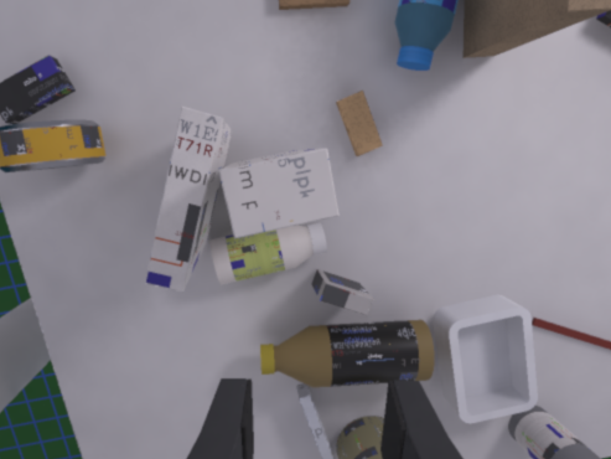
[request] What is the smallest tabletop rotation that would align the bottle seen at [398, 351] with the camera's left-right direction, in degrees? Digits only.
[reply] 1
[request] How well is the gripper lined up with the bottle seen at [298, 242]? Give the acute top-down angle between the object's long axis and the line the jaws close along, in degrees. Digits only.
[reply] 12
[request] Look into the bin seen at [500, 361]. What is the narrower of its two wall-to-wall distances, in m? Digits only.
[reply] 0.067
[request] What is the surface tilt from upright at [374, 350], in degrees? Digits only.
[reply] 62
